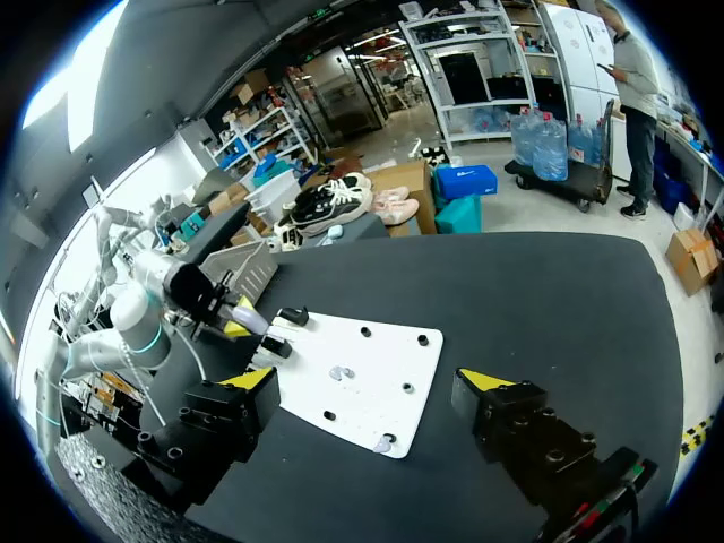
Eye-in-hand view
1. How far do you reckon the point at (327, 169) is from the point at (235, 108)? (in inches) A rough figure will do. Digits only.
98
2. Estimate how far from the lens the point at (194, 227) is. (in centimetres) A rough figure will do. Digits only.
173
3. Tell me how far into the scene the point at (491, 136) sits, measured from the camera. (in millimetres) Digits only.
2164
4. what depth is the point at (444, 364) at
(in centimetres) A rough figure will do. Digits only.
25
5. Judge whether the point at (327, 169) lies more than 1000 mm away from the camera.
yes
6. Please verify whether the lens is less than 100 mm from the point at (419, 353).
no
